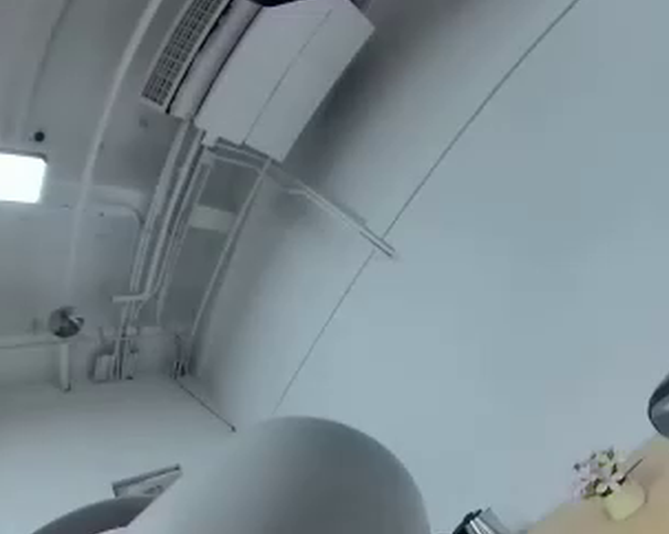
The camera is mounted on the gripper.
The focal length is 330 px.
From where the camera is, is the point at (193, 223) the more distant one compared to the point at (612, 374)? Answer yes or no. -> yes
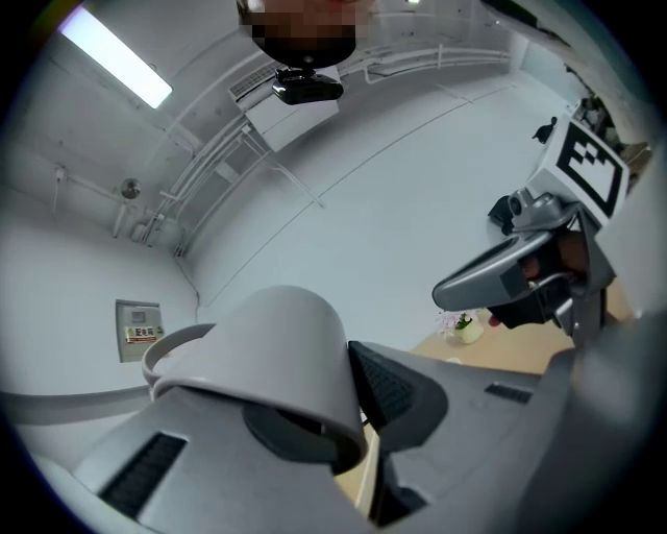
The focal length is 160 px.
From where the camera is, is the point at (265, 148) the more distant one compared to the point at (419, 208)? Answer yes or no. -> yes
